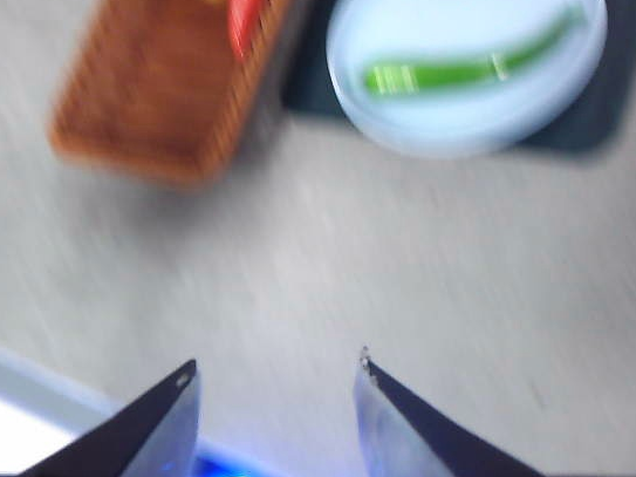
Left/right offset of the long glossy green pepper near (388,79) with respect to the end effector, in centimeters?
right by 9.1 cm
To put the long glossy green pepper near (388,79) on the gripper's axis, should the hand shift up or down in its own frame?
up
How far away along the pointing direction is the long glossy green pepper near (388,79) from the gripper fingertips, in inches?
14.3 in
